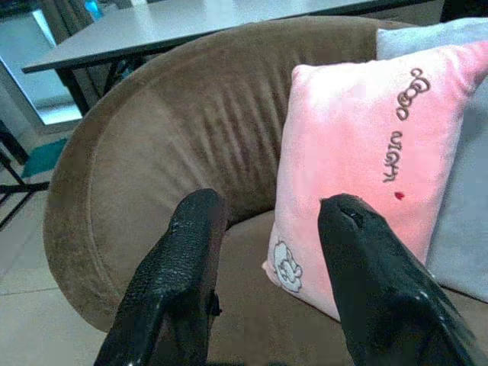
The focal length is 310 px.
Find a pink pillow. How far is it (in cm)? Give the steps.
Position in the image: (371, 131)
Endpoints: (280, 160), (445, 185)
Size in the image = sqrt((445 - 280)^2 + (185 - 160)^2) = 167 px
True size: about 23.0 cm
Depth = focal length * true size / size in the image = 310 * 23.0 / 167 = 42.7 cm
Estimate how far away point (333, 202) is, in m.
0.096
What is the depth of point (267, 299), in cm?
55.8
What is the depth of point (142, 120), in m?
0.578
